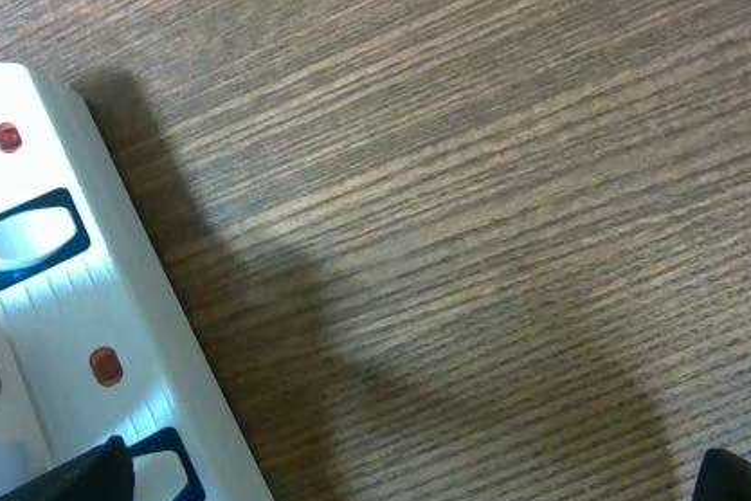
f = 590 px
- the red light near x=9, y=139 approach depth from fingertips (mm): 46
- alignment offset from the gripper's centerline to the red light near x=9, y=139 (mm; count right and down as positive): (-83, -44)
